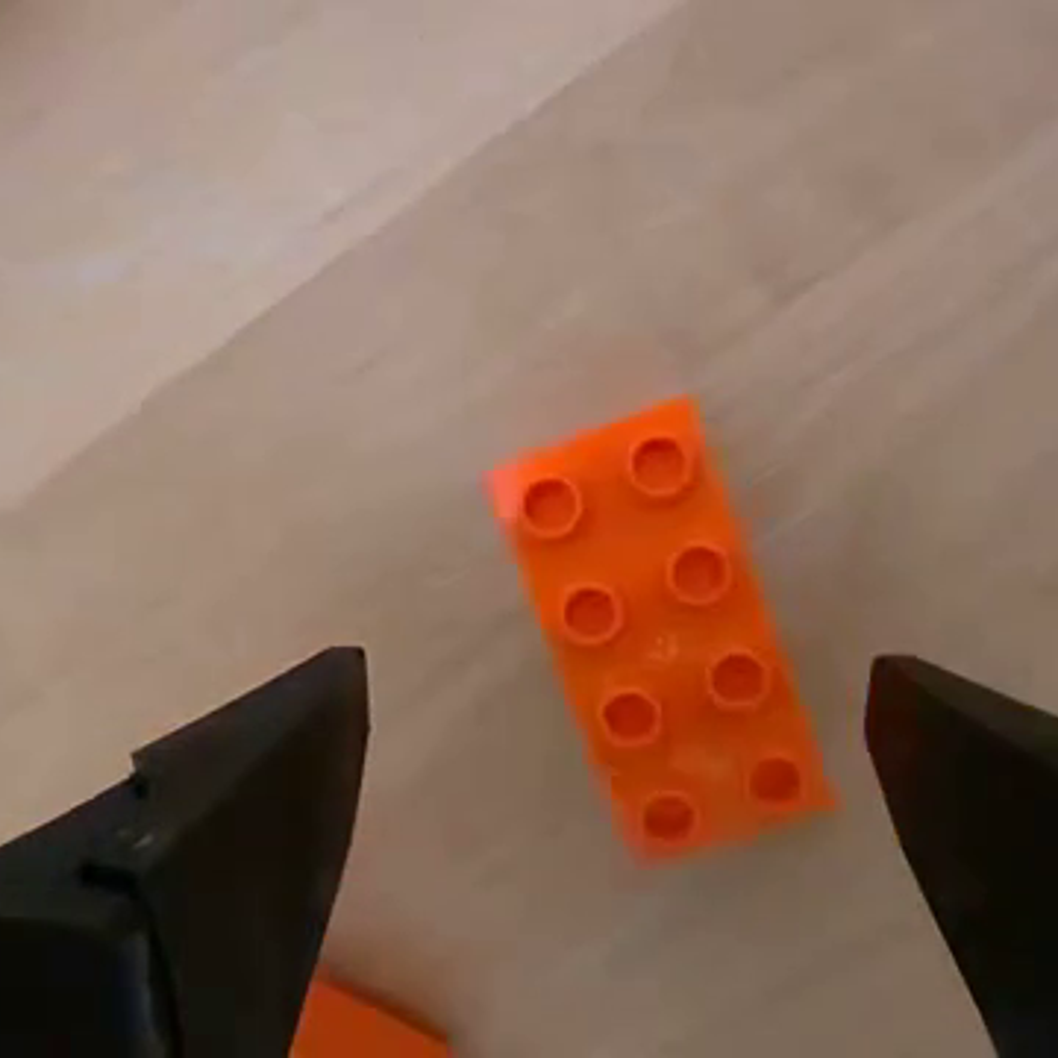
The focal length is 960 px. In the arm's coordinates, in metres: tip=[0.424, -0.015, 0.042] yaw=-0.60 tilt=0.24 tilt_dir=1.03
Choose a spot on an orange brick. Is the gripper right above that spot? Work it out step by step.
Orange brick: at (659, 627)
Going straight down, the gripper lands at: (599, 651)
Offset right in the image ≈ 0.009 m
Offset up in the image ≈ 0.003 m
Image right, in the arm's axes = (cos(yaw), sin(yaw)) = (cos(-0.60), sin(-0.60)) = (0.825, -0.565)
Image up, in the arm's axes = (-sin(yaw), cos(yaw)) = (0.565, 0.825)
Move = offset right × image right + offset up × image up = 0.009 × (0.825, -0.565) + 0.003 × (0.565, 0.825) = (0.009, -0.003) m
Goal = tip + move = (0.424, -0.015) + (0.009, -0.003) = (0.433, -0.018) m
Length of the move = √(0.009² + (-0.003)²) = 0.009 m
Lined up (within 0.02 m)? 0.009 < 0.02, so yes
